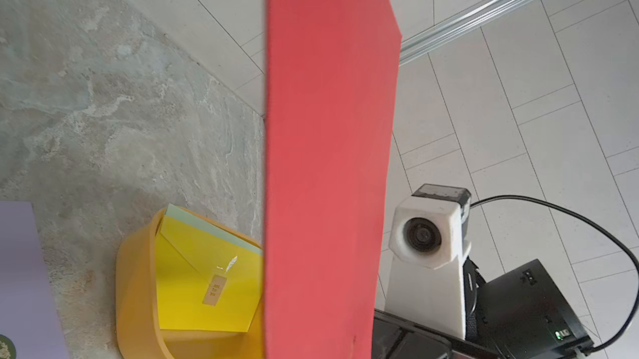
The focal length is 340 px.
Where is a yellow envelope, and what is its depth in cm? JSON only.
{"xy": [208, 265], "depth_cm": 40.0}
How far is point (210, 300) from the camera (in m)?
0.420
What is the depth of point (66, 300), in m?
0.285
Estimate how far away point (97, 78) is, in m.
0.388
